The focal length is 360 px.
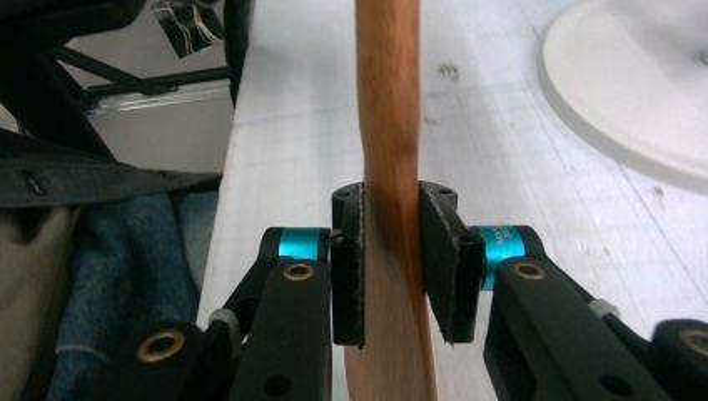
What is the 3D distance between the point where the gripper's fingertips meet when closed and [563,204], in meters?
0.142

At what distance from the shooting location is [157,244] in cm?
28.5

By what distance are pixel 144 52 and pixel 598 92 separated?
1839mm

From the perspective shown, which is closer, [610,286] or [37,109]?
[610,286]

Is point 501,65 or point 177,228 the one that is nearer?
point 501,65

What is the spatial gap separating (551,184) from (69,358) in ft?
0.957

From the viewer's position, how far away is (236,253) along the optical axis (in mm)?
214

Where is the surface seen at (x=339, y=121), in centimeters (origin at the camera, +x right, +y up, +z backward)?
(-1.0, 5.7, -26.5)

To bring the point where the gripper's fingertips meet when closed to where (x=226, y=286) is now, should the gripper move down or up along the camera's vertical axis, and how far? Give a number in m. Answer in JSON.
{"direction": "down", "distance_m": 0.042}

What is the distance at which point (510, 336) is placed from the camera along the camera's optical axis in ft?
0.215

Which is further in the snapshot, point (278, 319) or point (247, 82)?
point (247, 82)

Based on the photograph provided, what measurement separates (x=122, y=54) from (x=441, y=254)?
6.480 ft

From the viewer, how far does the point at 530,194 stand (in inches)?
8.24

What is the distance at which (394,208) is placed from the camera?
9.4 centimetres

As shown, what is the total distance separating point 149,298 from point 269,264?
0.239m

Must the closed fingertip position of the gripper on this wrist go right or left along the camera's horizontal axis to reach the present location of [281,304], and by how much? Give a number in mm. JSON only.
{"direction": "left", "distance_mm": 21}

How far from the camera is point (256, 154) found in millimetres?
257

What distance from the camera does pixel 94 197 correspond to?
0.920 feet

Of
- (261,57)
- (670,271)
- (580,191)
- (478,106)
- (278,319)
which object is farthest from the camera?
(261,57)

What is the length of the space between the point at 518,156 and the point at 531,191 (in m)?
0.027

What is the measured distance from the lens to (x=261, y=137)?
10.47 inches

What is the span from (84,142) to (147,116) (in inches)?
42.18

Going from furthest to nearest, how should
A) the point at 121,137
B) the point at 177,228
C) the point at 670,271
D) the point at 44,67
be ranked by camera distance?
the point at 121,137 > the point at 44,67 > the point at 177,228 > the point at 670,271

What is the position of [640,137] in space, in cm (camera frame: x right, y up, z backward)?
(16.6, 3.6, -20.9)

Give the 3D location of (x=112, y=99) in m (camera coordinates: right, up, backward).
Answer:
(-0.966, 0.401, -1.441)

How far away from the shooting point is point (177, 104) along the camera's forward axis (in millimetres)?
1369

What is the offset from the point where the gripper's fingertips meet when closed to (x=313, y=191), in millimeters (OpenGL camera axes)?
(-35, 12, -120)
